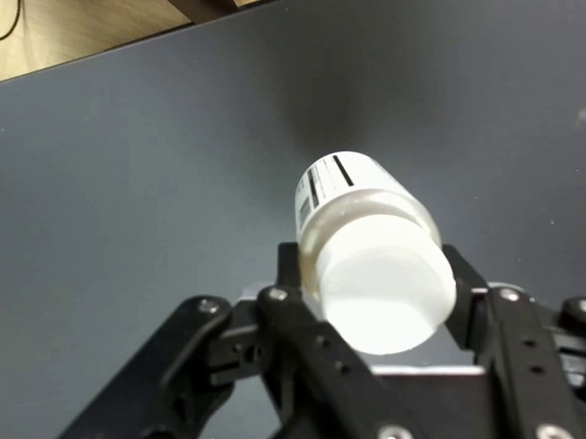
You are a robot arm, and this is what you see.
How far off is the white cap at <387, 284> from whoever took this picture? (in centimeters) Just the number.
13.5
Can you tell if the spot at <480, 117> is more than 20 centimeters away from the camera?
Yes
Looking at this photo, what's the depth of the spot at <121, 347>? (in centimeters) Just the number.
35.2
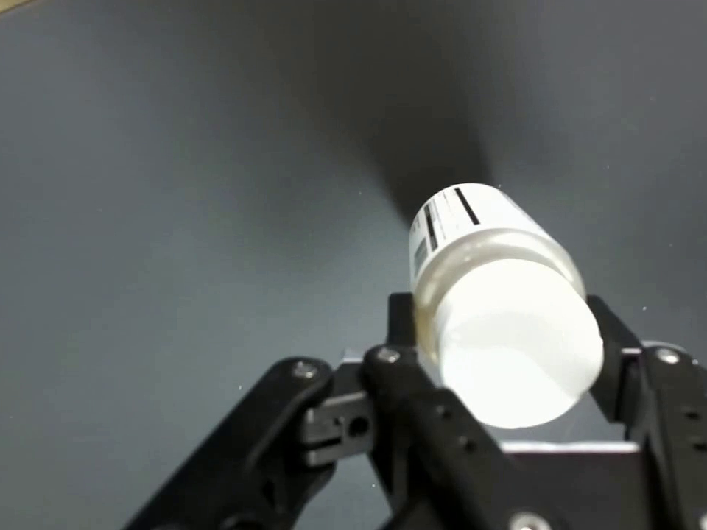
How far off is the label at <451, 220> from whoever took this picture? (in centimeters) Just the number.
18.1
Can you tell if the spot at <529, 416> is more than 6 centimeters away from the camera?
Yes
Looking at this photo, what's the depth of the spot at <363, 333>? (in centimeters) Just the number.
28.7
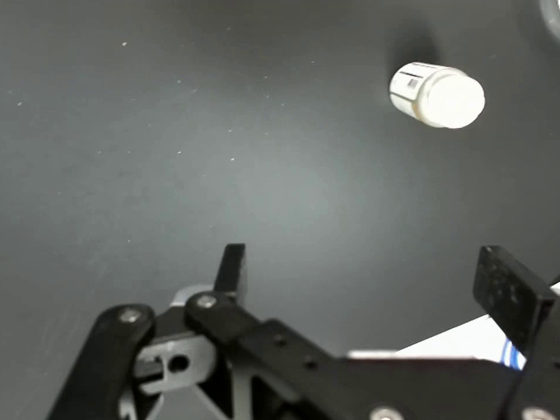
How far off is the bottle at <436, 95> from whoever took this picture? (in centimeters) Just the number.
35.2
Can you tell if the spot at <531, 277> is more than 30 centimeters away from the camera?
No
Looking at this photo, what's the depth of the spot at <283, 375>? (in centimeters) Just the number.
8.1
